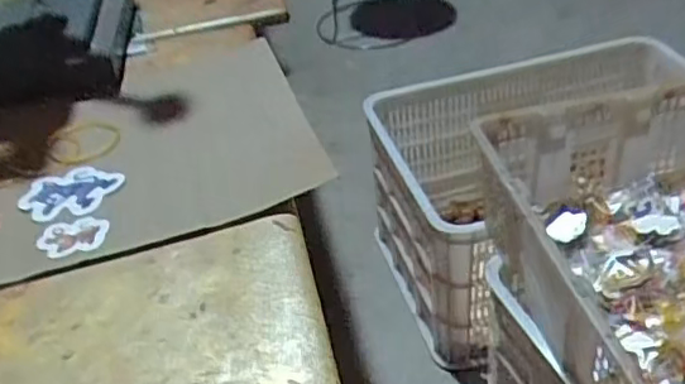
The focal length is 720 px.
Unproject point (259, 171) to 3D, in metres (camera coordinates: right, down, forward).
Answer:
(-0.056, -0.014, 0.486)

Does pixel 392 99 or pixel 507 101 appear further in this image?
pixel 507 101

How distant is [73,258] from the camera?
404 millimetres

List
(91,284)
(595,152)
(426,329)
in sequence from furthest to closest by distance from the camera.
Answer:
(426,329) > (595,152) > (91,284)

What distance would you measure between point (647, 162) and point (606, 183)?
7.4cm

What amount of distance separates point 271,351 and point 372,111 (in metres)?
0.97

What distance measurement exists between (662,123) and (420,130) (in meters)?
0.49

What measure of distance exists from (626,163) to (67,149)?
2.622ft

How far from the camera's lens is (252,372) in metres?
0.33

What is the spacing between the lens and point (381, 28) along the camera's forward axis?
100.86 inches

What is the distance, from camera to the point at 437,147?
4.722 feet

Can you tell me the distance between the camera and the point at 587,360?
2.594 feet

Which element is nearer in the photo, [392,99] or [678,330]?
[678,330]

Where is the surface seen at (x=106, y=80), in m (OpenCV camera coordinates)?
(-0.177, -0.084, 0.540)

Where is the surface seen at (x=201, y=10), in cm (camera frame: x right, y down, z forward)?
(-13.1, -16.9, 66.9)

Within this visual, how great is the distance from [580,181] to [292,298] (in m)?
0.75

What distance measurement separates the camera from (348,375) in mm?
1220

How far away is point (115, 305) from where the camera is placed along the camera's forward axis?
0.37 meters

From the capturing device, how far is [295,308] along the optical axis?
0.36 meters

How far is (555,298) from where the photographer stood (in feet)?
2.64

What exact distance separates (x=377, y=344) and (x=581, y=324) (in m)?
0.54

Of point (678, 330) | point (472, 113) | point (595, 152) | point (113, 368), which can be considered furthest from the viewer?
point (472, 113)

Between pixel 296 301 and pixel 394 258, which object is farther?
pixel 394 258
